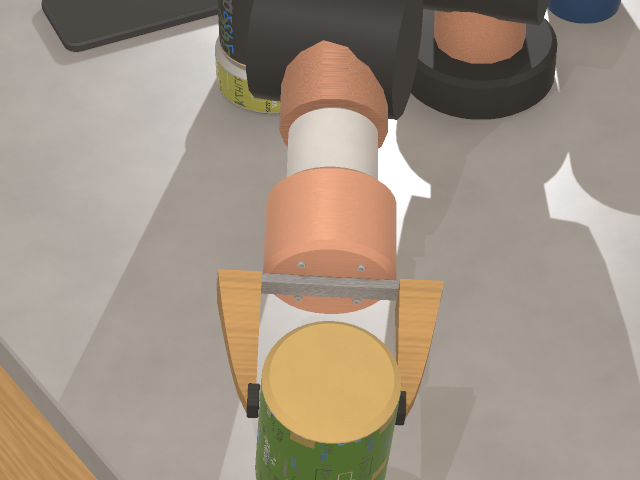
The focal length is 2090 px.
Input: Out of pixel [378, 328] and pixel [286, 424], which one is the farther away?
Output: pixel [378, 328]
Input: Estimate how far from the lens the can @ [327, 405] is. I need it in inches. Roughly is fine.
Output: 43 in
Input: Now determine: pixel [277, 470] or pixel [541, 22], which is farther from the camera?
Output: pixel [541, 22]
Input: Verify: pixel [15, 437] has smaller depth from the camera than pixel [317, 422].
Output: no
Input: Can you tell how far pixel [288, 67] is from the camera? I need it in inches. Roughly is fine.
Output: 50 in
